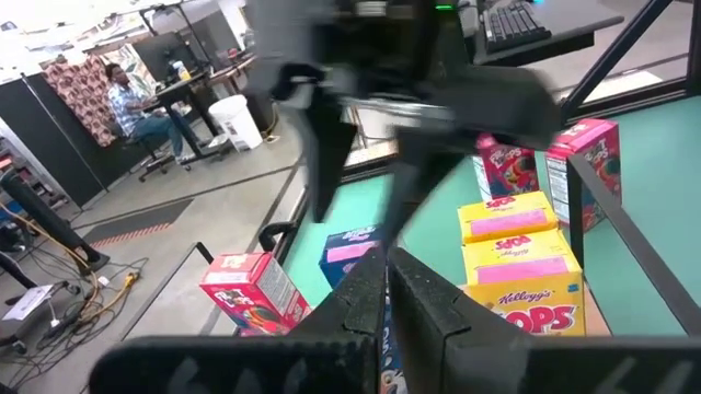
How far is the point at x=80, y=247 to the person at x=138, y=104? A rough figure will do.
Roughly 1.8 m.
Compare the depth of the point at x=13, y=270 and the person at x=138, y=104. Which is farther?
The person at x=138, y=104.
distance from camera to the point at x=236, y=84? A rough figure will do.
Roughly 4.3 m.
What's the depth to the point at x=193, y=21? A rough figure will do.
Roughly 4.2 m.
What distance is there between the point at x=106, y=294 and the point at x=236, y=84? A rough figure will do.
Roughly 2.8 m.
